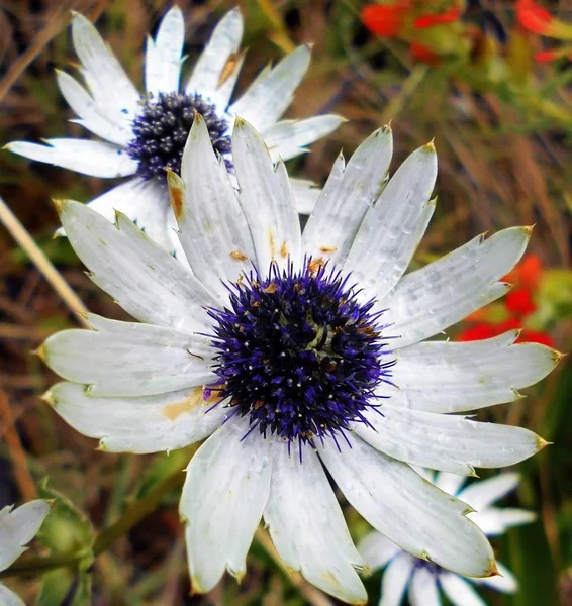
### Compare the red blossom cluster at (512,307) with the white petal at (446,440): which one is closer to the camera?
white petal

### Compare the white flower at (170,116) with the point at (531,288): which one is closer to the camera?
white flower at (170,116)

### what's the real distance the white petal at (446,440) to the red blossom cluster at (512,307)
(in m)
0.042

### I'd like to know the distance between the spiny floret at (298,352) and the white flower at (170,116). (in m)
0.040

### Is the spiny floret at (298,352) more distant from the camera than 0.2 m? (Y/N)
N

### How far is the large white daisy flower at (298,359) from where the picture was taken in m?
0.111

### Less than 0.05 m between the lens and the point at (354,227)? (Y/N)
N

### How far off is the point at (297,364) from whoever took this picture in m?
0.111

